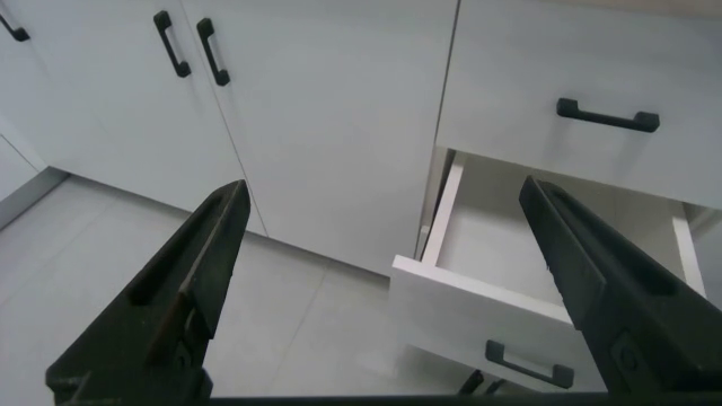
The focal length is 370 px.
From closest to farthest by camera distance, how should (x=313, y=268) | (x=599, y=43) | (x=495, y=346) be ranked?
(x=599, y=43), (x=495, y=346), (x=313, y=268)

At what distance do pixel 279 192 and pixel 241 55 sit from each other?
28.3cm

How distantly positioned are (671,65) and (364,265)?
0.615 metres

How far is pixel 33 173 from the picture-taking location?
43.26 inches

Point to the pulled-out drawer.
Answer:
(495, 293)

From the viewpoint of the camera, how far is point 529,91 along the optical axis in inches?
16.69

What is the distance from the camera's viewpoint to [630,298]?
79 millimetres

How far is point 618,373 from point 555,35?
0.383 meters

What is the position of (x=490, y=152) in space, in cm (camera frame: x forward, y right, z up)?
(50.3, 18.4, 7.0)

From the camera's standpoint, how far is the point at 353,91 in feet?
1.683

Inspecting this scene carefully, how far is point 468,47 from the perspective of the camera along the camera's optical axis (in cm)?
41.3

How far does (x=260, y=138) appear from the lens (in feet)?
2.151

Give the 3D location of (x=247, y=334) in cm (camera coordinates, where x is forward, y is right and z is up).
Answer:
(88.3, -24.7, -30.5)

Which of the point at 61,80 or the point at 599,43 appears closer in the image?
the point at 599,43

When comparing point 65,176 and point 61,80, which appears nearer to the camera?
point 61,80

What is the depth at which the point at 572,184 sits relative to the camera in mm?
706

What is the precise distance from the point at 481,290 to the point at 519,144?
0.656ft

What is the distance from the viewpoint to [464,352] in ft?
1.657
